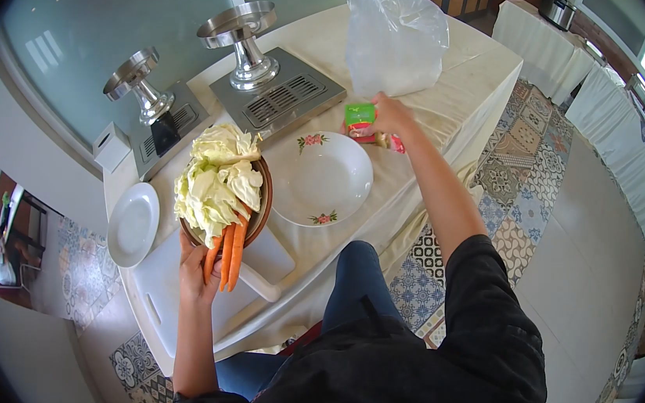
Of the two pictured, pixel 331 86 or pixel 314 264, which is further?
pixel 331 86

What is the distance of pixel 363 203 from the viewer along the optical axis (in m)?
0.436

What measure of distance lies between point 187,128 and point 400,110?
1.718 feet

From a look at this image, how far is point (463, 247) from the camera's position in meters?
0.287

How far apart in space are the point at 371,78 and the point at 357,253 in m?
0.495

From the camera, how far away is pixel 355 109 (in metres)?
0.508

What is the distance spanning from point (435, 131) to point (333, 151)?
243mm

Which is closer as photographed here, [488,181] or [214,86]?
[214,86]

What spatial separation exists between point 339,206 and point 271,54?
0.545 metres

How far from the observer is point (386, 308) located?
0.529 metres

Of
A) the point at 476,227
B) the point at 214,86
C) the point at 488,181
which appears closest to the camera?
the point at 476,227

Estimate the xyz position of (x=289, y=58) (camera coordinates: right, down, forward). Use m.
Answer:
(-0.099, -0.411, 0.604)

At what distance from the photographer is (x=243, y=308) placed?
39.5 centimetres

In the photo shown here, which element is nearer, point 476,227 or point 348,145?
point 476,227

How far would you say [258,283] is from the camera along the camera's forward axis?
1.229 ft

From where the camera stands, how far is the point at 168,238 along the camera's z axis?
46.2 cm

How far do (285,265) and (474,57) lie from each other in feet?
2.952

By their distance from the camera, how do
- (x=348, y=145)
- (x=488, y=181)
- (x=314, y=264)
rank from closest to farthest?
(x=314, y=264) < (x=348, y=145) < (x=488, y=181)

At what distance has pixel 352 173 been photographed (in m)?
0.445

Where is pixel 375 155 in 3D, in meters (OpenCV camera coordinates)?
(0.110, -0.096, 0.494)

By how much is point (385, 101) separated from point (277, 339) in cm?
90.4

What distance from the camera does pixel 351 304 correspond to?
54.5cm

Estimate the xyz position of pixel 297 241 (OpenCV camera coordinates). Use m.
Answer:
(-0.045, 0.072, 0.432)
